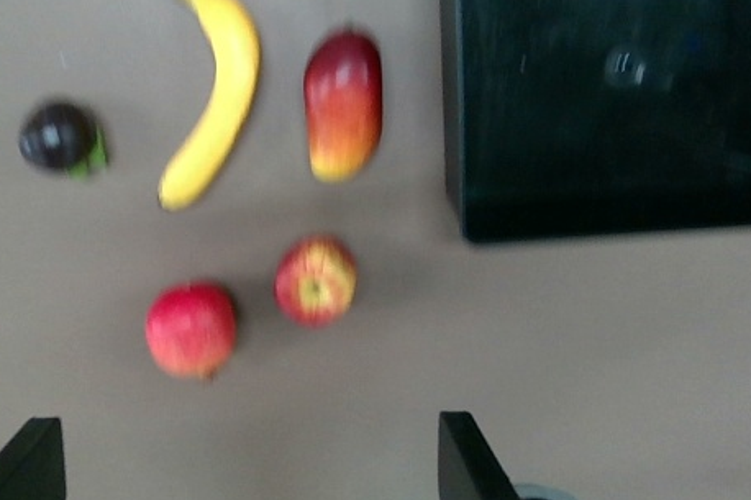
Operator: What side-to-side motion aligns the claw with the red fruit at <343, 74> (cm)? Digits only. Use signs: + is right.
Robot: 4.6
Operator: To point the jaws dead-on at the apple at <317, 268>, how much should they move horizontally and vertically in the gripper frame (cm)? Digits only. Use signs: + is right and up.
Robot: (2.7, -3.3)
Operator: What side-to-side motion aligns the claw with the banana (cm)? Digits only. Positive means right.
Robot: -4.4
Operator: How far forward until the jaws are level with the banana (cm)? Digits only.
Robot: 35.0
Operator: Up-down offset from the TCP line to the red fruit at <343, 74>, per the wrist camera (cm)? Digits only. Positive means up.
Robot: 12.0
